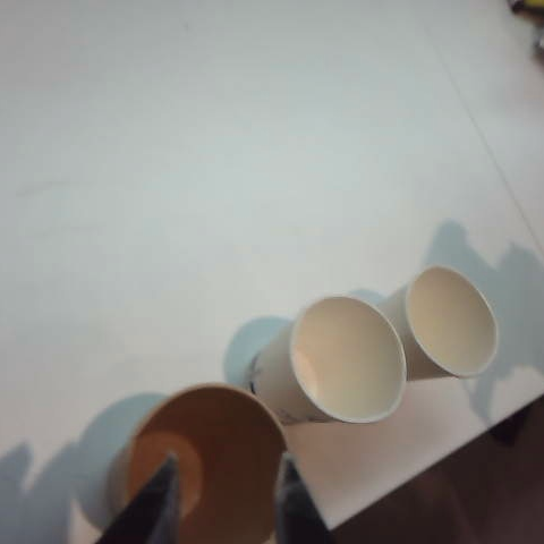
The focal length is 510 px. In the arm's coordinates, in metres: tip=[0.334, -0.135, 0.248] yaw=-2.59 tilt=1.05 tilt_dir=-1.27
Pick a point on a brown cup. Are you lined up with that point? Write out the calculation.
Brown cup: pixel (207, 459)
Going straight down, the gripper lands at: (94, 521)
Gap right in the image ≈ 0.055 m
Gap up in the image ≈ 0.033 m
Image right, in the arm's axes = (cos(yaw), sin(yaw)) = (cos(-2.59), sin(-2.59)) = (-0.852, -0.524)
Image up, in the arm's axes = (-sin(yaw), cos(yaw)) = (0.524, -0.852)
Move = gap right · image right + gap up · image up = 0.055 · (-0.852, -0.524) + 0.033 · (0.524, -0.852) = (-0.030, -0.057) m
Target = tip + move = (0.334, -0.135) + (-0.030, -0.057) = (0.304, -0.192) m
Length of the move = √((-0.030)² + (-0.057)²) = 0.064 m
Lined up (within 0.02 m)? 0.064 ≥ 0.02, so no
